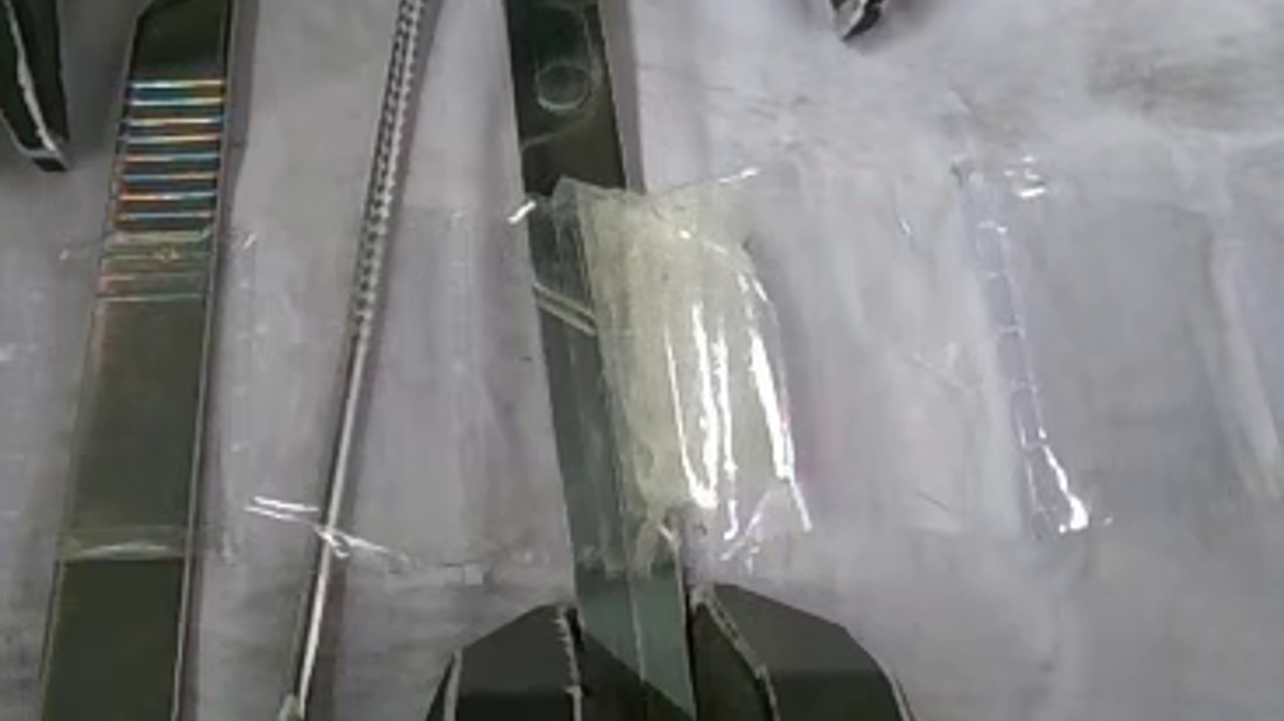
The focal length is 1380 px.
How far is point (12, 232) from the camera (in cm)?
11.9
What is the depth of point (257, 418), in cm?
11.2
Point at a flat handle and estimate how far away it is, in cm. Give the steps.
Position in the image: (124, 537)
Edges: (78, 412), (203, 427)
Apparent size = √((203 - 78)² + (427 - 412)²) = 126 px
Physical size ≈ 1.0 cm
Distance = focal length · physical size / apparent size = 1380 · 1.0 / 126 = 11.0 cm
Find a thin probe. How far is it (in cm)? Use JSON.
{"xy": [369, 253], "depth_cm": 11.7}
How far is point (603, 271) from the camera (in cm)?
11.5
